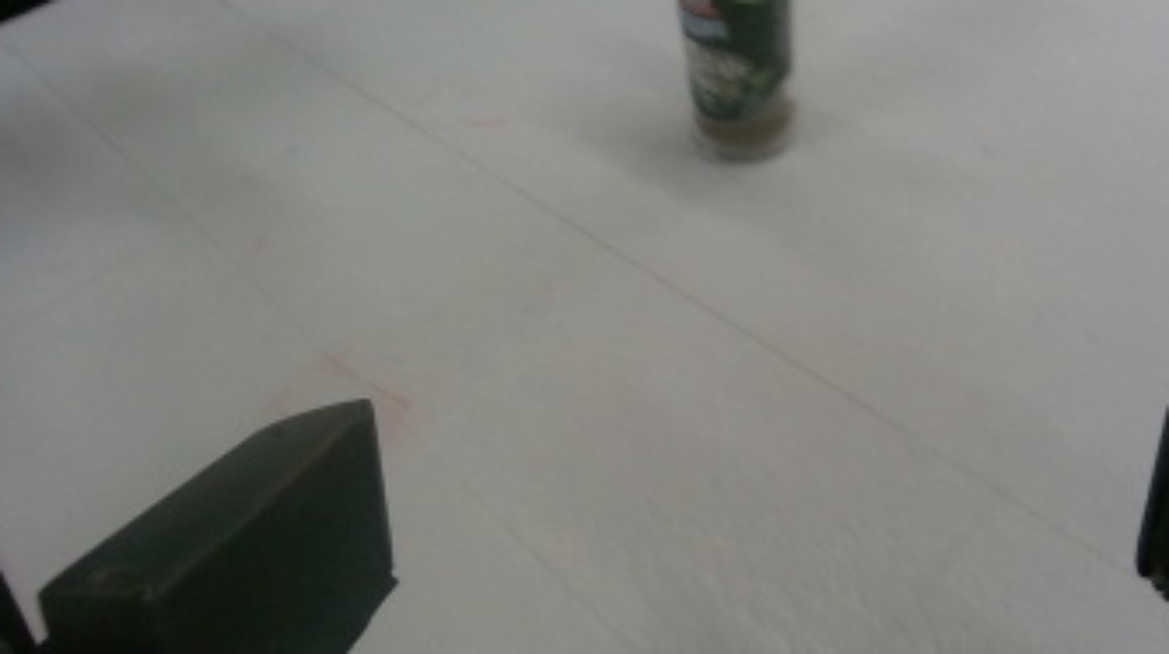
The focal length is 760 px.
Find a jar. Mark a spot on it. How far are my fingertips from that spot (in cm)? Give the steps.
Where the fingertips would meet: pixel (751, 425), depth ~ 11.2 cm
Jar: pixel (733, 57), depth ~ 24.6 cm
Forward = object depth - fingertip depth = 24.6 - 11.2 = 13.4 cm
Right of the fingertips ~ 0.5 cm
Down from the fingertips ~ -11.1 cm
Total distance = sqrt(forward**2 + right**2 + down**2) = sqrt(13.4**2 + 0.5**2 + (-11.1)**2) = 17.4 cm
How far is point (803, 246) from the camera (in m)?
0.256
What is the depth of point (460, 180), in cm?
29.8
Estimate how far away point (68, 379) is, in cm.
26.2
